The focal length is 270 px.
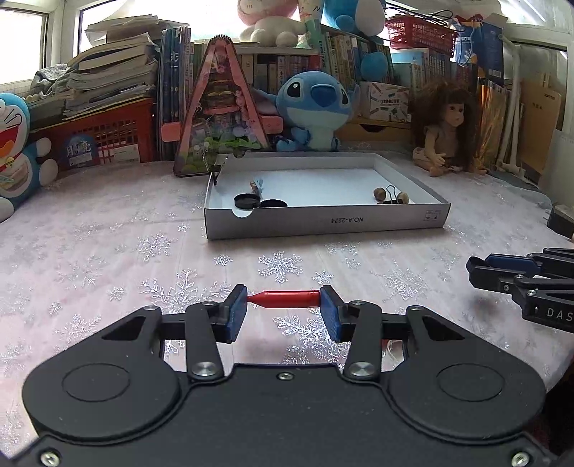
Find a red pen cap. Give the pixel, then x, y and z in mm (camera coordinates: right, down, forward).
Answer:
(285, 299), at (0, 42, 150)

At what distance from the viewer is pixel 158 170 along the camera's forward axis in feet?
1.513

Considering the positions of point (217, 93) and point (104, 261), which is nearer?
point (104, 261)

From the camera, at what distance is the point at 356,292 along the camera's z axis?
0.695 ft

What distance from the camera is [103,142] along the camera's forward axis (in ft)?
1.487

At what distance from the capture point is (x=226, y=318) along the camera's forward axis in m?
0.099

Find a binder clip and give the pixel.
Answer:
(390, 194)

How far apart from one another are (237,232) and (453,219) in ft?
0.992

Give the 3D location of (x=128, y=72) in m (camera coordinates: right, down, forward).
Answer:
(-0.306, -0.299, 0.392)

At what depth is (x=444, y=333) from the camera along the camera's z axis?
7.7cm

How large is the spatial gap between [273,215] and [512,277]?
0.742 feet

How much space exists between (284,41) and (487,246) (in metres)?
0.565

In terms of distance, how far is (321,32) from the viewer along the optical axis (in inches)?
20.49

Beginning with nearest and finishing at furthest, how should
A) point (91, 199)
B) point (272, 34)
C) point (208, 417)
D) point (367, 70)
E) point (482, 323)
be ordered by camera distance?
1. point (208, 417)
2. point (482, 323)
3. point (91, 199)
4. point (272, 34)
5. point (367, 70)

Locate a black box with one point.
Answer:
(561,219)

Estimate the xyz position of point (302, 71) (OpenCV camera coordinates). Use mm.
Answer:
(38, -351, 537)

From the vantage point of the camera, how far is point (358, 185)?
41.8 cm

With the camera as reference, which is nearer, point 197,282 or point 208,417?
point 208,417

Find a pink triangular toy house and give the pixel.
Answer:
[220,111]

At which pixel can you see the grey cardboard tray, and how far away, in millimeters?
(323, 224), 278 millimeters

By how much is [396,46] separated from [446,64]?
0.526 ft

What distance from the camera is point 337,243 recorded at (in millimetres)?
271
